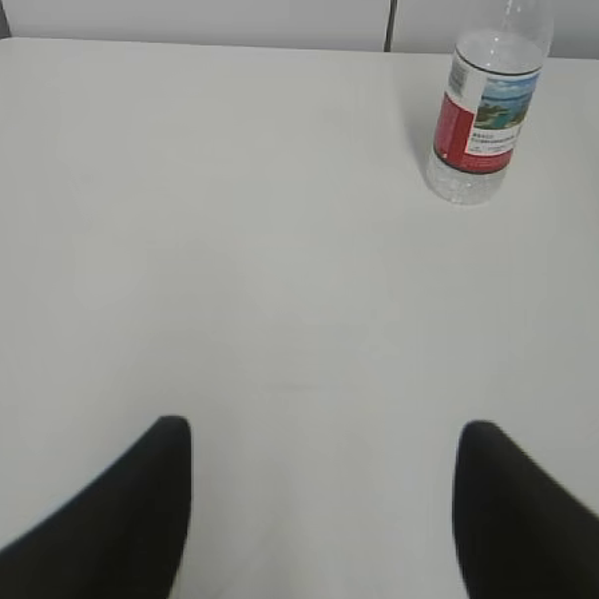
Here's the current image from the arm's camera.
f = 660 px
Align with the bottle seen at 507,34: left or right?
Right
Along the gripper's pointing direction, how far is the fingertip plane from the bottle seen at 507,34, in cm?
36.6 cm
